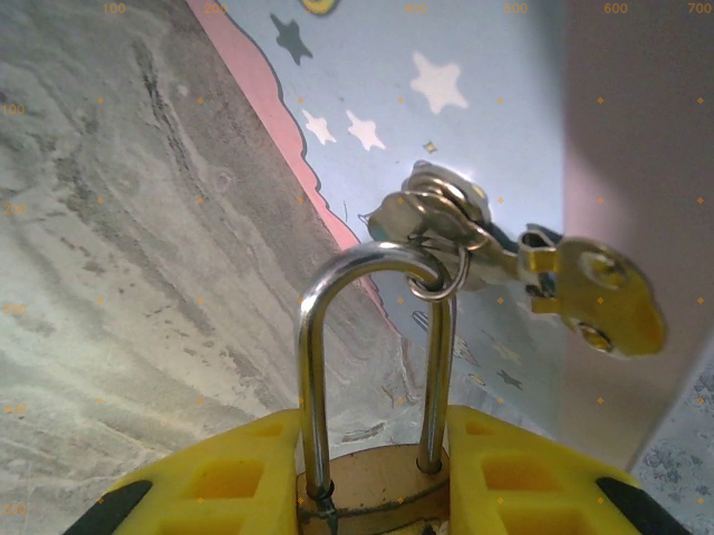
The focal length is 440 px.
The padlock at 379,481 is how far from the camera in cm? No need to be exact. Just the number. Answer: 8
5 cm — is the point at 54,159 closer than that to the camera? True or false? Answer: False.
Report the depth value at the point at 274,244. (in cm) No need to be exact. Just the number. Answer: 10
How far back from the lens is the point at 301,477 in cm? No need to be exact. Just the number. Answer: 7
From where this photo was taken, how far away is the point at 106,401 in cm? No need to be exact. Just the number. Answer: 8
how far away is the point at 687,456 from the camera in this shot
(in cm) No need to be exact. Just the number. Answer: 55
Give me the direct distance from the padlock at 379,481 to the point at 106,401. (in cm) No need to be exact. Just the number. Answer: 5
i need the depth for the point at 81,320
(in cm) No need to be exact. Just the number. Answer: 7
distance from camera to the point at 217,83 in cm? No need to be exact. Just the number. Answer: 7
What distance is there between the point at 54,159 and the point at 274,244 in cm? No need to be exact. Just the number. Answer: 4
